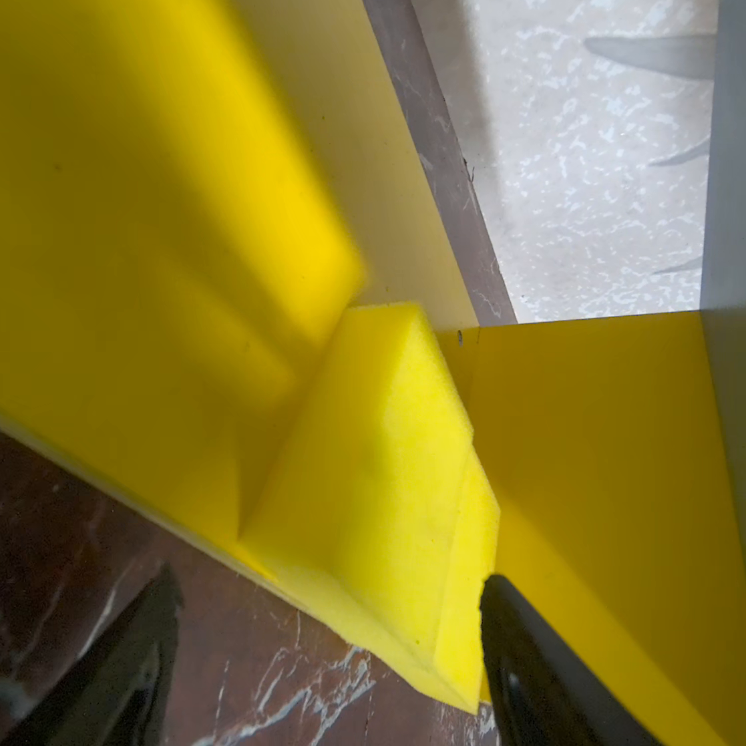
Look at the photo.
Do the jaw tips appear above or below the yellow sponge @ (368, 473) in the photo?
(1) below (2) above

1

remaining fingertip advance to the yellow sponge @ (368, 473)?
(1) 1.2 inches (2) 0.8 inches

1

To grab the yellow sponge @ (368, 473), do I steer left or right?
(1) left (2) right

2

